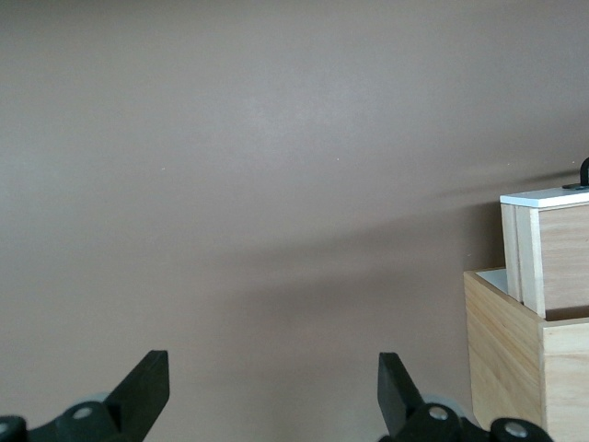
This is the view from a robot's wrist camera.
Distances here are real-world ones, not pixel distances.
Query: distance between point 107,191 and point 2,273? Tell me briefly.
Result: It's about 9.5 in.
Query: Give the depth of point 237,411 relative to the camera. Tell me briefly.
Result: 24.7 in or so.
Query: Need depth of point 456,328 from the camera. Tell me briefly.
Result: I'd estimate 22.9 in.
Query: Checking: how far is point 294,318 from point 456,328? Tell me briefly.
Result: Roughly 10.4 in.
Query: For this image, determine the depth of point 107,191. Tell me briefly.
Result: Roughly 22.4 in from the viewpoint.
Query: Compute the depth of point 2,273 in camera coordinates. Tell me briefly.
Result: It's about 23.7 in away.
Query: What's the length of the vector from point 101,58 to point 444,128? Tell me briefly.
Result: It comes to 20.7 in.
